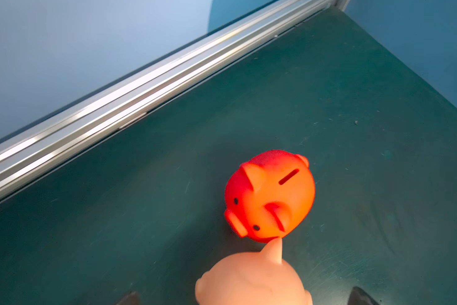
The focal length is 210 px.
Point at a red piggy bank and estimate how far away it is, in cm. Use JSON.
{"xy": [271, 186], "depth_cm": 22.1}
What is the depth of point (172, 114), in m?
0.348
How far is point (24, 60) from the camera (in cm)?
23.6
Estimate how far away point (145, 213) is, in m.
0.288
